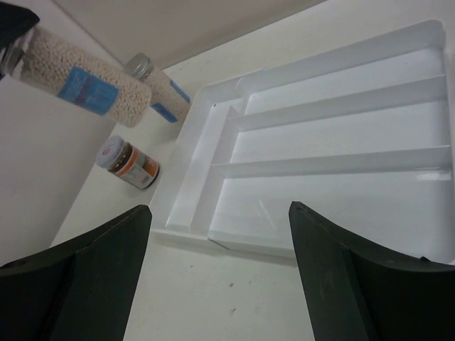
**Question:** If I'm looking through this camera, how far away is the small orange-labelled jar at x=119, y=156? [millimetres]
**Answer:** 463 mm

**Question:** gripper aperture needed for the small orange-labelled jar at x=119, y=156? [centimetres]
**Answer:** 5.6 cm

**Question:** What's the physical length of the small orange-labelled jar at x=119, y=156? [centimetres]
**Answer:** 10.5 cm

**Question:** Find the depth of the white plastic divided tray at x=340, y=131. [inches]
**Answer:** 13.0 in

